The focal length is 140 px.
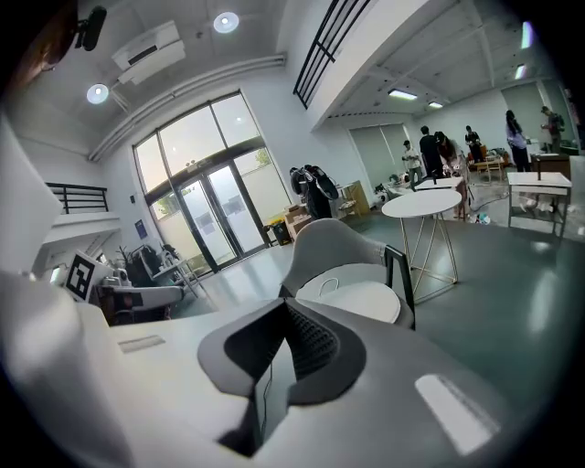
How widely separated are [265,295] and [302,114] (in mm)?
4024

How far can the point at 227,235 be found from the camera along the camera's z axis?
3238 mm

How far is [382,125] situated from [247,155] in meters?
4.537

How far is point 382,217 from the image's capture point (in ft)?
8.329

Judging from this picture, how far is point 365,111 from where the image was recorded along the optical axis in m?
3.025

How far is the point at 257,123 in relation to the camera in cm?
282.6

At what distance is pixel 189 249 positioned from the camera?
3.090m

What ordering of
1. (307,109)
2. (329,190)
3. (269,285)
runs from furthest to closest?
(307,109) > (329,190) > (269,285)

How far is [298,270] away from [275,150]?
3.099 m

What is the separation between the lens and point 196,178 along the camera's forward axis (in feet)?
9.453

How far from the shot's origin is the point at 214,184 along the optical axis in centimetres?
303.0

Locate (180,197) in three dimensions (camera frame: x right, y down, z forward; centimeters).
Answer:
(-272.3, -81.1, 286.0)

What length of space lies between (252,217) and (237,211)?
1.333 ft

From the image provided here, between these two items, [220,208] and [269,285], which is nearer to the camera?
[269,285]

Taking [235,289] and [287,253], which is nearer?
[235,289]

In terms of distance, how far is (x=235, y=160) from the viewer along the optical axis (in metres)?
3.043

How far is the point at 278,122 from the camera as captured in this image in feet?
9.308

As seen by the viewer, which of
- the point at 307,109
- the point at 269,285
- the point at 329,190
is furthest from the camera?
the point at 307,109

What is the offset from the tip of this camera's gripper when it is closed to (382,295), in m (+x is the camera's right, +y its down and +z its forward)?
(0.391, 0.219, 0.374)

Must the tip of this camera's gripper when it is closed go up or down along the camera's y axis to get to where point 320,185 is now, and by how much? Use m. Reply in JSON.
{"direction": "up", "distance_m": 0.768}

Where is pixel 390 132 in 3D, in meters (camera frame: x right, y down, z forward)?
(3.491, -3.385, 3.556)

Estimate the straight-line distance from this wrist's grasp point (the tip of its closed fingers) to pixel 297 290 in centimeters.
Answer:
56.5

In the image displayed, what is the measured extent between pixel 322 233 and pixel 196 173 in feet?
11.674

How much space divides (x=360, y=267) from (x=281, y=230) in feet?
6.594

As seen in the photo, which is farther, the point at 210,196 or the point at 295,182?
the point at 210,196

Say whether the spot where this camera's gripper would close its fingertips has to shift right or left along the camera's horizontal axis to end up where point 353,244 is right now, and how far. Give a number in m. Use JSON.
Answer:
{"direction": "right", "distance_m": 0.307}

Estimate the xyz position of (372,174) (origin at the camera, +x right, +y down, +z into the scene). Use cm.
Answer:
(245.0, -167.8, 358.4)
